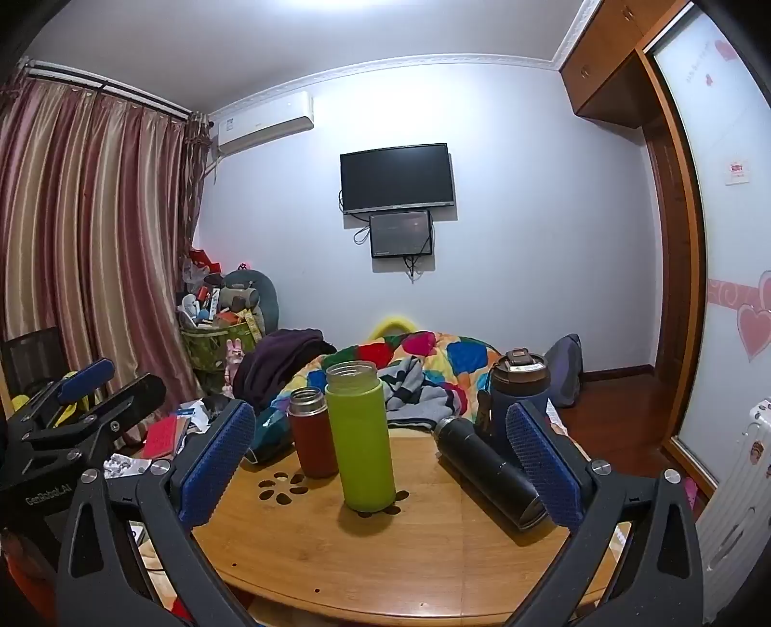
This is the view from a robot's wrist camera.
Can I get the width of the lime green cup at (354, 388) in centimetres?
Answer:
5.9 centimeters
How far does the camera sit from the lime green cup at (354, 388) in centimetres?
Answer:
28.8 centimeters
